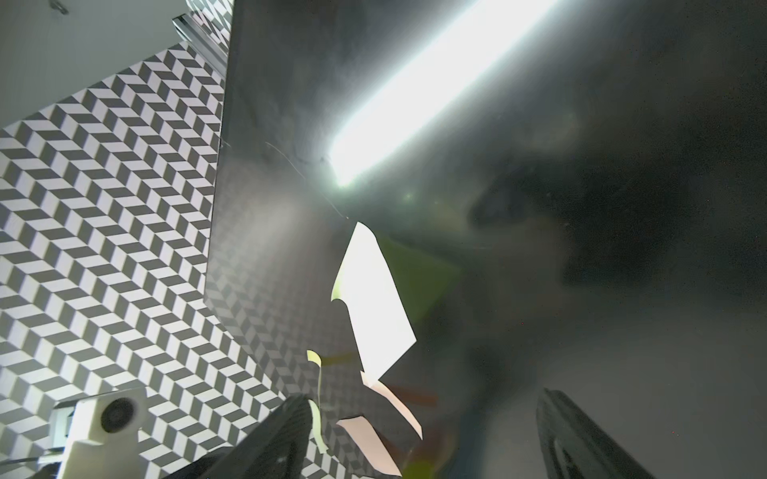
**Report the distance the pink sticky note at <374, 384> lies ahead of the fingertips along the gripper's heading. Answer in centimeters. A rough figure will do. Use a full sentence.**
For the fingertips to be even with the pink sticky note at <374, 384>, the arm must advance 9 cm.

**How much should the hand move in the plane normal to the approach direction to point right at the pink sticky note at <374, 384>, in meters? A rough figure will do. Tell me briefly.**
Go 0.03 m left and 0.11 m down.

